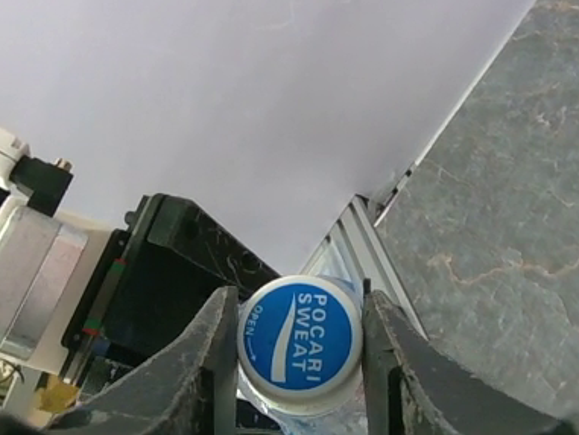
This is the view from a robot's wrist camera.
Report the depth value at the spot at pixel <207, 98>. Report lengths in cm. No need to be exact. 71 cm
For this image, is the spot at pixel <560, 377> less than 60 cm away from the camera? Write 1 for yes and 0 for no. 1
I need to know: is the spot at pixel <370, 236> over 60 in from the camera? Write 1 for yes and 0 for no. 0
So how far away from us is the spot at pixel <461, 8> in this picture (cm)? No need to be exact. 70 cm
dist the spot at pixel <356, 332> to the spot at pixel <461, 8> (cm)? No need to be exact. 65 cm
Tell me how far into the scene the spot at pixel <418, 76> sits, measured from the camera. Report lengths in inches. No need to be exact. 29 in
